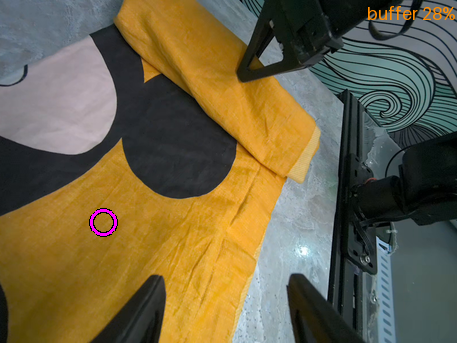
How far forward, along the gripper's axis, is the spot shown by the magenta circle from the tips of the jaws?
around 6 centimeters

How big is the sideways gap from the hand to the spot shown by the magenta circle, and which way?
10 centimeters left

